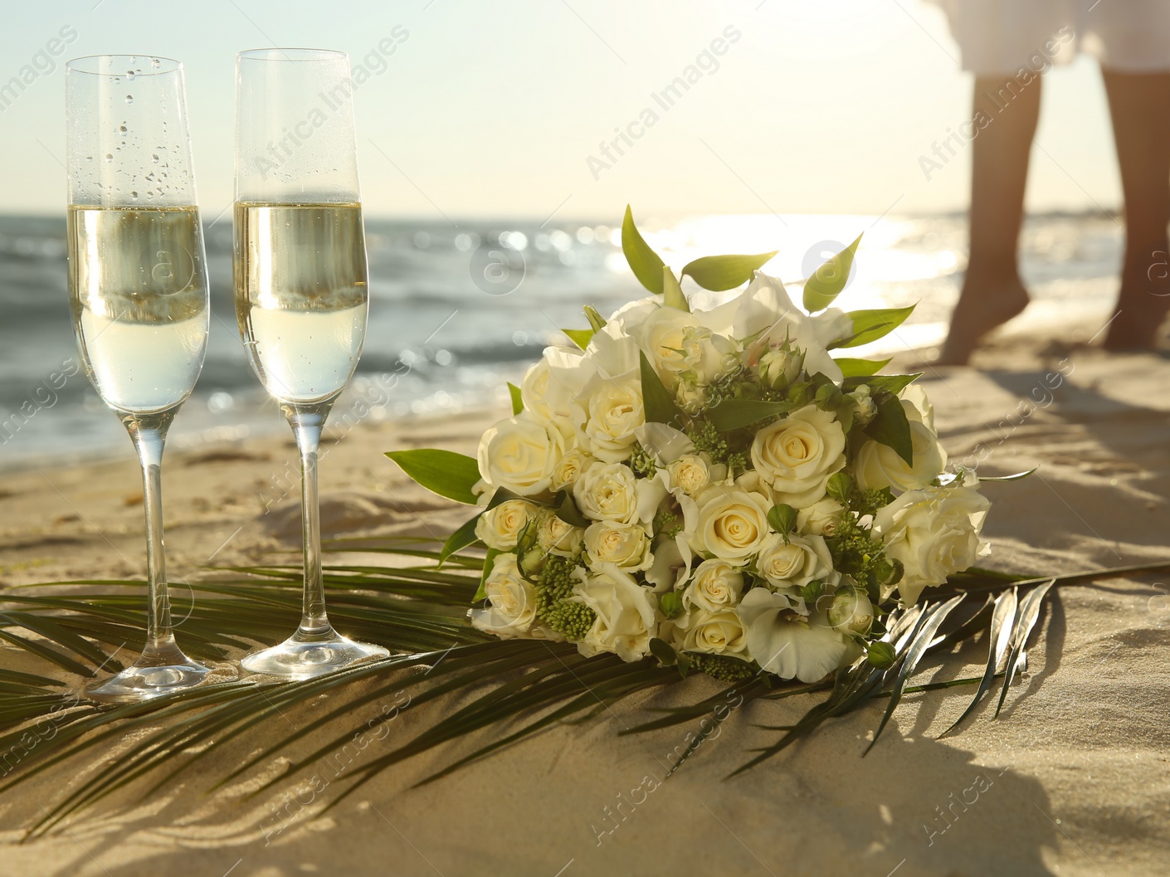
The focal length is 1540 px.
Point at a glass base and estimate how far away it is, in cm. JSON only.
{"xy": [309, 655], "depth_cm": 56.6}
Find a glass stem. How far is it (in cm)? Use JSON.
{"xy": [156, 535], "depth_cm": 55.4}
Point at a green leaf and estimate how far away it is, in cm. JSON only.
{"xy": [993, 650], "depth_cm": 56.6}
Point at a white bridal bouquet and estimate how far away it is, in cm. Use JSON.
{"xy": [717, 483], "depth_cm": 54.6}
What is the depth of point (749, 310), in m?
0.554
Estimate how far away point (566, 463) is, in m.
0.559
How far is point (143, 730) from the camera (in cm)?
54.2
